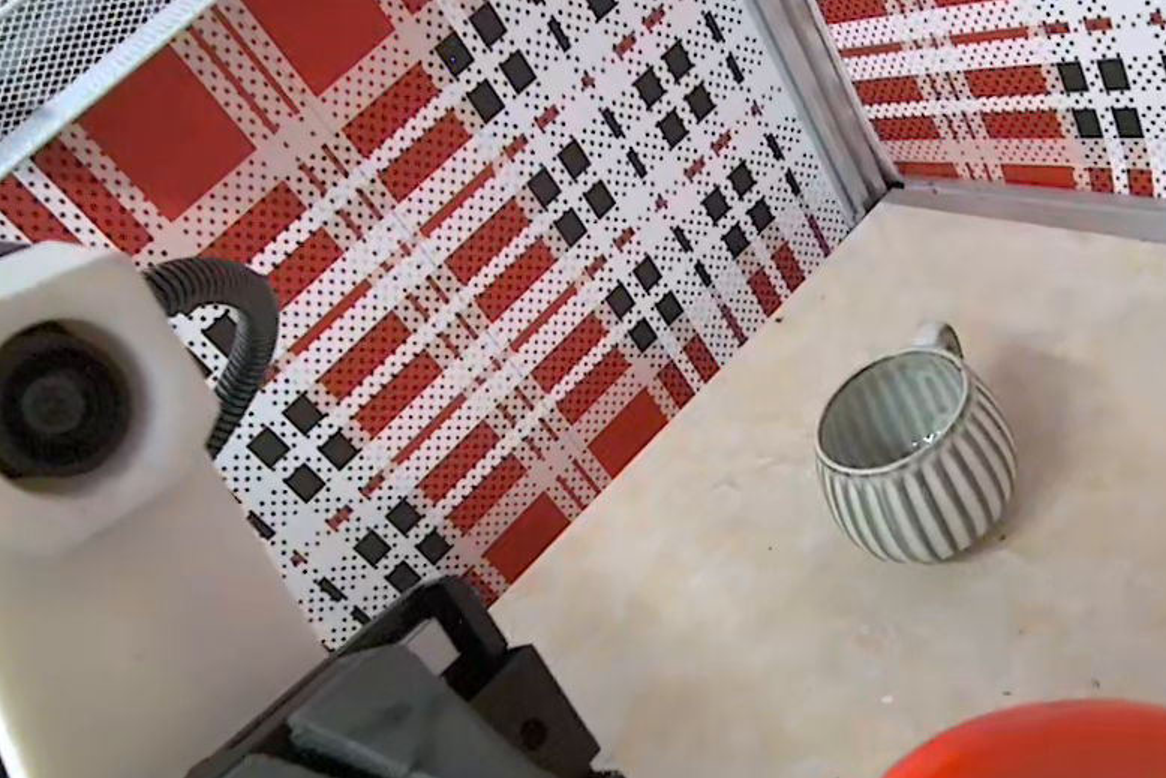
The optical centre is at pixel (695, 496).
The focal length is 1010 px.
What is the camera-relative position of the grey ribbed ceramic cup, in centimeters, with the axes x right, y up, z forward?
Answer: (9.4, 1.3, 48.6)
